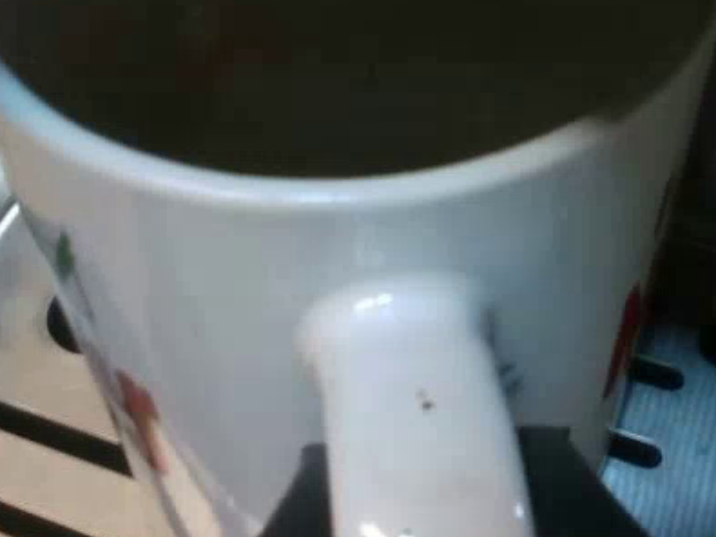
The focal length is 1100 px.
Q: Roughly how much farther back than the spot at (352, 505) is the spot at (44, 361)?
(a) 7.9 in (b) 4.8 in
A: (b) 4.8 in
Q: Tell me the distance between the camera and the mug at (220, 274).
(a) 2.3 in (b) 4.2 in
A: (b) 4.2 in
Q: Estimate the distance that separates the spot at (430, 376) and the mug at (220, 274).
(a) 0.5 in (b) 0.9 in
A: (b) 0.9 in
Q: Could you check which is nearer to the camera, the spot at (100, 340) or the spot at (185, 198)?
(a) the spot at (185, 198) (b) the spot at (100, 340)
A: (a) the spot at (185, 198)
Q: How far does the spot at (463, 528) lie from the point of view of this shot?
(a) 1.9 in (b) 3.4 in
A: (b) 3.4 in
